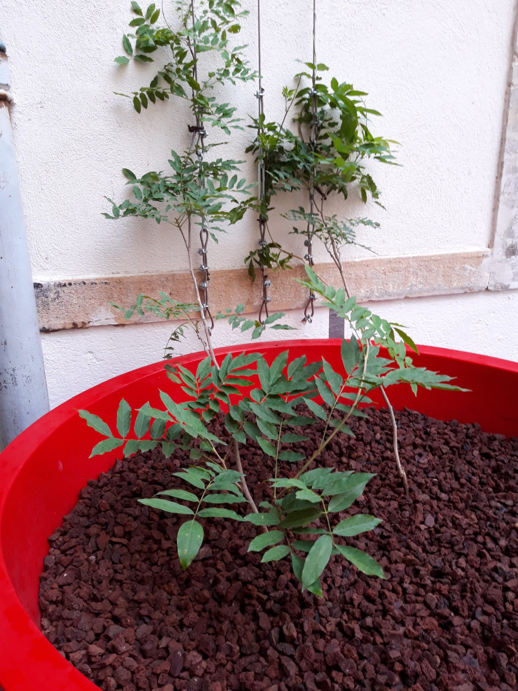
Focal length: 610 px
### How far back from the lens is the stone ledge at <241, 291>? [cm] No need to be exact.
124 centimetres

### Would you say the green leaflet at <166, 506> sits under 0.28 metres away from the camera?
no

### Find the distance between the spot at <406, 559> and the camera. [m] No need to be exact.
0.76 metres

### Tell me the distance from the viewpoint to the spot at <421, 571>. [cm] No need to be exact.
75 centimetres

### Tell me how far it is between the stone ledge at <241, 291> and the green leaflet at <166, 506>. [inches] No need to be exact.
28 inches

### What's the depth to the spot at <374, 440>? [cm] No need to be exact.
97 centimetres

